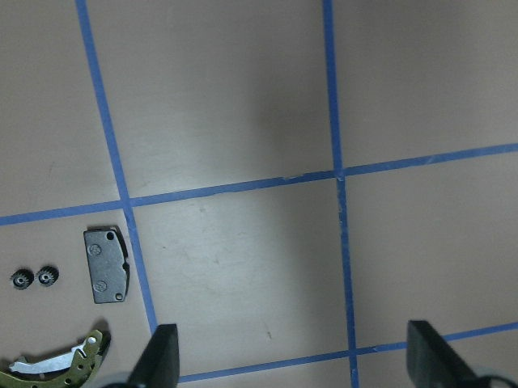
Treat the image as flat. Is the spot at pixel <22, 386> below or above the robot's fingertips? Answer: below
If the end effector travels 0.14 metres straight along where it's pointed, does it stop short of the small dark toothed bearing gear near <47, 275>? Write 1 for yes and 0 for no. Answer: 1
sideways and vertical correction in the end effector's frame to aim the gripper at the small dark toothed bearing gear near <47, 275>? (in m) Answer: left by 0.258 metres / down by 0.063 metres
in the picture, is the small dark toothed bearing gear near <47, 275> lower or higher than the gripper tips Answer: higher
